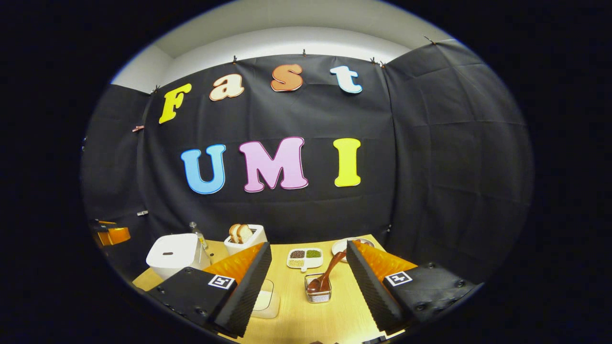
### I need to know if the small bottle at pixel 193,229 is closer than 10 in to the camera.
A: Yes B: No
B

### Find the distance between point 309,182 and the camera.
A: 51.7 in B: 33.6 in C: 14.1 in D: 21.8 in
B

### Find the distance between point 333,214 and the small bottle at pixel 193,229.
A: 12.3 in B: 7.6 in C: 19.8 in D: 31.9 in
D

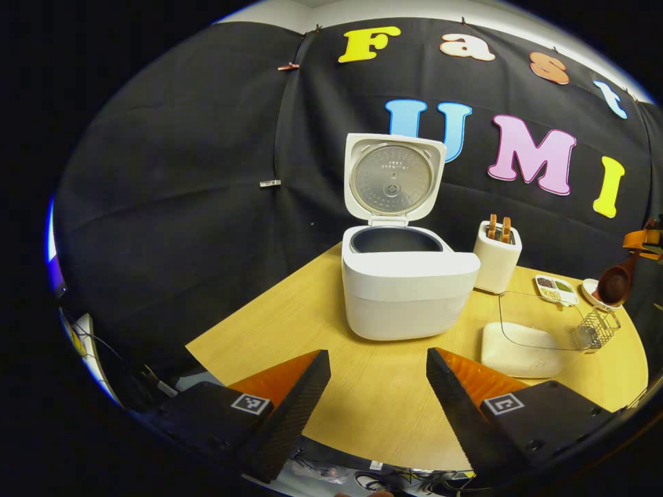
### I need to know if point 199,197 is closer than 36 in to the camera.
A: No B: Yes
B

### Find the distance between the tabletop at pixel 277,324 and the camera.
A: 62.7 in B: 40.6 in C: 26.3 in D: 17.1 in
D

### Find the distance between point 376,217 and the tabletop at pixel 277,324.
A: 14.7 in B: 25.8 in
A

